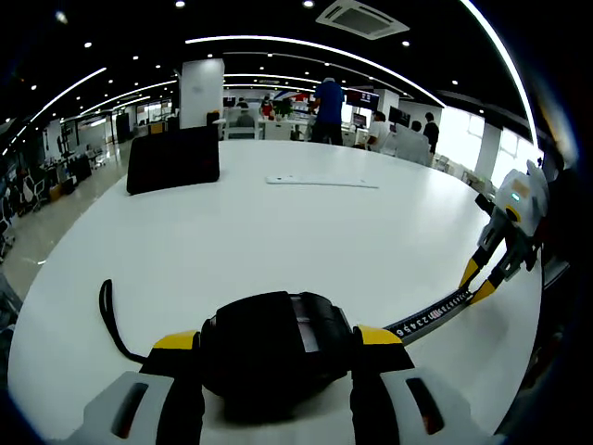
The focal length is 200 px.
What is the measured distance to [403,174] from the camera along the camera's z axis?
2.263 feet

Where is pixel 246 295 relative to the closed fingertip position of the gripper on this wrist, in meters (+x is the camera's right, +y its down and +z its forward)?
(-0.042, -0.003, 0.068)

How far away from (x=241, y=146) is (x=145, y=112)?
20.674ft

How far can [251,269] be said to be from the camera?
0.212 m

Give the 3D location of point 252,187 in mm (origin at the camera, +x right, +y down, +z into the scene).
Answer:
(-70, -102, 391)

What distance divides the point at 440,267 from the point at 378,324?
0.169 meters

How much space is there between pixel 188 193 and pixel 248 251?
218mm

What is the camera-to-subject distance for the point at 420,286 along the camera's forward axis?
0.205 metres

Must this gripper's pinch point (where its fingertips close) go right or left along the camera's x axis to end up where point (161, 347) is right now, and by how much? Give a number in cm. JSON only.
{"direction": "left", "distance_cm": 6.6}

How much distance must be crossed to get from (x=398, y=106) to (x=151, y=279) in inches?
295.30

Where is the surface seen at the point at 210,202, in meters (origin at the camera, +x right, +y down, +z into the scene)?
(-0.134, -0.062, 0.327)

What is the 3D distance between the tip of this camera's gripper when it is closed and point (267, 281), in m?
0.089

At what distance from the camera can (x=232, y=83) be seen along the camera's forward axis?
4753 mm

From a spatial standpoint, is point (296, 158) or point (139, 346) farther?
point (296, 158)

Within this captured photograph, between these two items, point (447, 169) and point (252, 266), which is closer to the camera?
point (252, 266)

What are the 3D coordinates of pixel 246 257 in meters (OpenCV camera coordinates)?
(-0.047, 0.022, 0.226)

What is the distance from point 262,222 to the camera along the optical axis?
0.288 meters

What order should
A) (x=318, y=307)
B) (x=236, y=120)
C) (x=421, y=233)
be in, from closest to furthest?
(x=318, y=307)
(x=421, y=233)
(x=236, y=120)

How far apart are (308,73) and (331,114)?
3951 millimetres

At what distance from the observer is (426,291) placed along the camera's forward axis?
19.7 centimetres

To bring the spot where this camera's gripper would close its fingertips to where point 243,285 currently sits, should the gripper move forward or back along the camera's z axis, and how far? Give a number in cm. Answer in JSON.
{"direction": "forward", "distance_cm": 7.8}

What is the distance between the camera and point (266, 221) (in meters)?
0.291

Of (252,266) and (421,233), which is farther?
(421,233)

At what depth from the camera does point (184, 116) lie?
13.249ft

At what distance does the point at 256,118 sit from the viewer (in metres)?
2.525

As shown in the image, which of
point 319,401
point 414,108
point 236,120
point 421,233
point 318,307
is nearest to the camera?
point 318,307

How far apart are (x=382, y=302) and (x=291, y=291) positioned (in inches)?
3.85
